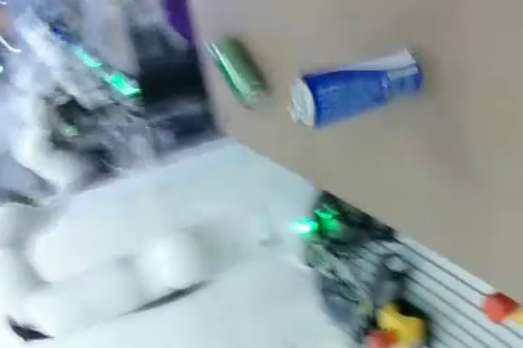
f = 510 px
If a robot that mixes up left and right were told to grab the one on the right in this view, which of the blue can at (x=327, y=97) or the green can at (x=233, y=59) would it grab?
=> the green can
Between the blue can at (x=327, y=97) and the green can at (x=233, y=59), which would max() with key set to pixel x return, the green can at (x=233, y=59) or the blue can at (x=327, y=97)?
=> the blue can
